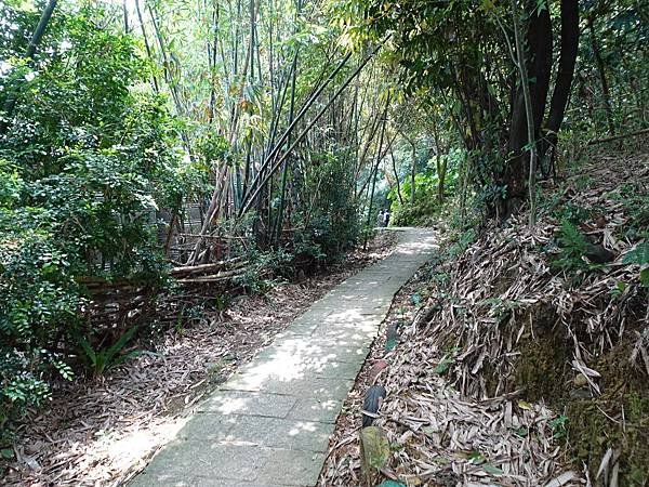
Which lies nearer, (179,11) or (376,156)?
(179,11)

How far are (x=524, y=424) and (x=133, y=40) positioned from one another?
333 cm

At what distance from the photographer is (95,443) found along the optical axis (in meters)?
2.22

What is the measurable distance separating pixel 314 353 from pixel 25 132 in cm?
237

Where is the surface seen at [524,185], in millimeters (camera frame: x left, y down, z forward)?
(-1362, -395, 2895)

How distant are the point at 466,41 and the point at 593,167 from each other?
126 centimetres

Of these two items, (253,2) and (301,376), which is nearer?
(301,376)

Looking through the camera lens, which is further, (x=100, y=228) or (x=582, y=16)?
(x=582, y=16)

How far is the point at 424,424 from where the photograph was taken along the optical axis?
1.83 metres

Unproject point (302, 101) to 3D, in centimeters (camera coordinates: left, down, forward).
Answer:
(27, -172, 513)

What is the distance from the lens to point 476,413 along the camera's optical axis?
71.2 inches

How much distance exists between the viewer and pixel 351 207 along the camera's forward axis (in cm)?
646

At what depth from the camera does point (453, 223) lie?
18.5 feet

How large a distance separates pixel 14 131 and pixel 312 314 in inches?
104

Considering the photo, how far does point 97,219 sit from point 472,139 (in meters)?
2.72

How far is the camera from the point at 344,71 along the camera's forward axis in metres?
5.04

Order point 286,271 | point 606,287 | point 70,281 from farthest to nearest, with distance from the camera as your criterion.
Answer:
1. point 286,271
2. point 70,281
3. point 606,287

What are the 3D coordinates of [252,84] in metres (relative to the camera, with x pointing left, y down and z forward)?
(0.68, -1.51, 4.04)

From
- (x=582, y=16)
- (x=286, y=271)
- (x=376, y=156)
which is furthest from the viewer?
(x=376, y=156)

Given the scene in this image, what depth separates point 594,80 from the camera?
13.4 ft

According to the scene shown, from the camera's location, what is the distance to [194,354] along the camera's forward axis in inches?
129

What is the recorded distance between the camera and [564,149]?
3885 mm

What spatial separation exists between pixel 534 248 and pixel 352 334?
1.64m
